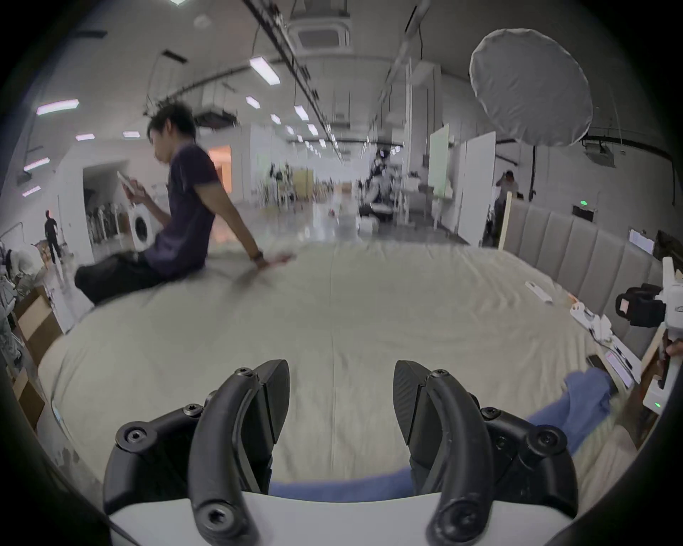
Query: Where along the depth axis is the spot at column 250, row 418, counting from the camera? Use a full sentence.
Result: The spot at column 250, row 418 has a depth from the camera of 6.0 centimeters.
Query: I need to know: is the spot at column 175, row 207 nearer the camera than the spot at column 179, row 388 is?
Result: No
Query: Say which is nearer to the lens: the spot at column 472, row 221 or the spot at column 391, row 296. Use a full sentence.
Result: The spot at column 472, row 221 and the spot at column 391, row 296 differ in depth, and the closer of them is the spot at column 391, row 296.
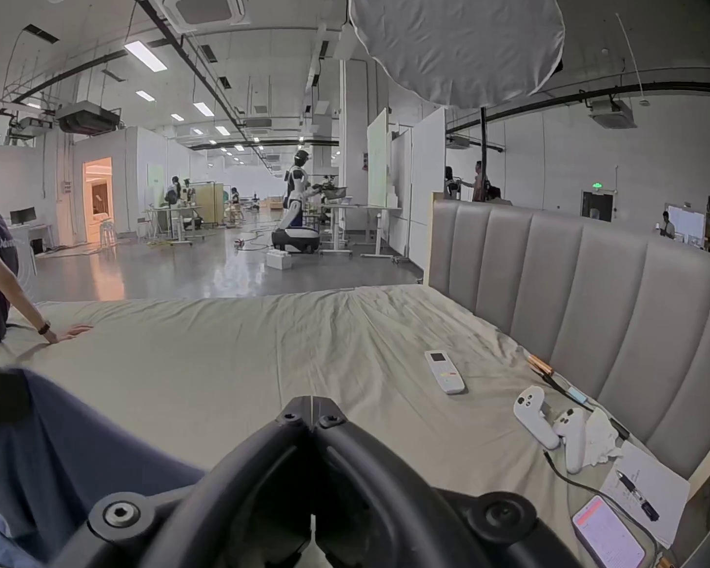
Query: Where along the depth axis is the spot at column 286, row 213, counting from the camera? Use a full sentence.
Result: The spot at column 286, row 213 has a depth from the camera of 395.7 centimeters.
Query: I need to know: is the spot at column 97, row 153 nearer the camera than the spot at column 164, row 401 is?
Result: No
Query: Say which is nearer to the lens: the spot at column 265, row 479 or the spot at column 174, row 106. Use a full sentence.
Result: The spot at column 265, row 479 and the spot at column 174, row 106 differ in depth, and the closer of them is the spot at column 265, row 479.
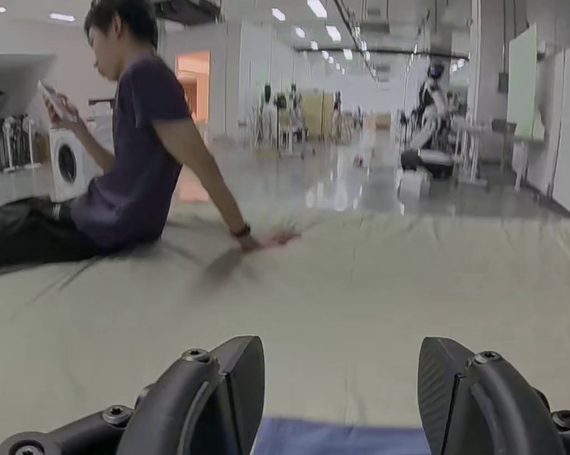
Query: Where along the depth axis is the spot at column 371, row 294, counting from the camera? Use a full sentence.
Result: The spot at column 371, row 294 has a depth from the camera of 56.6 centimeters.
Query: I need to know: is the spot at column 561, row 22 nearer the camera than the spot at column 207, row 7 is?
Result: Yes
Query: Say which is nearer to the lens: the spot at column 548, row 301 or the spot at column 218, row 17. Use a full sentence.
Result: The spot at column 548, row 301 and the spot at column 218, row 17 differ in depth, and the closer of them is the spot at column 548, row 301.
